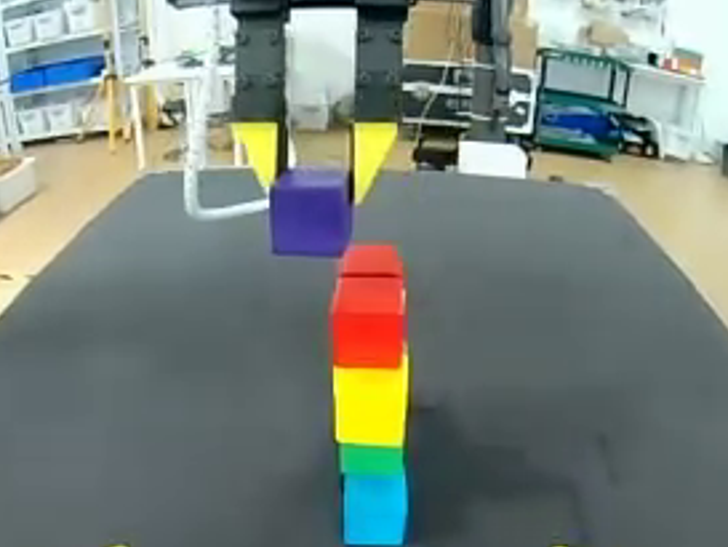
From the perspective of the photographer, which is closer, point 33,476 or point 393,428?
point 393,428

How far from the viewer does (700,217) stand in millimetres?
2967

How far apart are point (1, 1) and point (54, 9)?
0.599 meters

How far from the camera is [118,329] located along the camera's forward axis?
429 mm

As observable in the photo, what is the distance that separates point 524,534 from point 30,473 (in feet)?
0.956

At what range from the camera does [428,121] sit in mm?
3796

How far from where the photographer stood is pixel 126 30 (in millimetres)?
3997

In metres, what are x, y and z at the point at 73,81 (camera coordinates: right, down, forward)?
(-2.335, -1.652, 3.998)

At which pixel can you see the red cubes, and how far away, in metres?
(366, 313), 0.231 metres

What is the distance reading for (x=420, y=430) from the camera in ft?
1.095

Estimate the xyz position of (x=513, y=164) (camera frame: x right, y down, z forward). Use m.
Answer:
(0.695, -0.528, 2.566)

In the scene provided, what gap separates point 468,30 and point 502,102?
1355 mm

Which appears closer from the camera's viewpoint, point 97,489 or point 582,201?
point 97,489

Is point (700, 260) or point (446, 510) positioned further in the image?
point (700, 260)

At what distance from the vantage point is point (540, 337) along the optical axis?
429 mm

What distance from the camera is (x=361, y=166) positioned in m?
0.231

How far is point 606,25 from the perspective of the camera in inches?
157.70

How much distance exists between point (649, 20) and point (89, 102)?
4.662 m
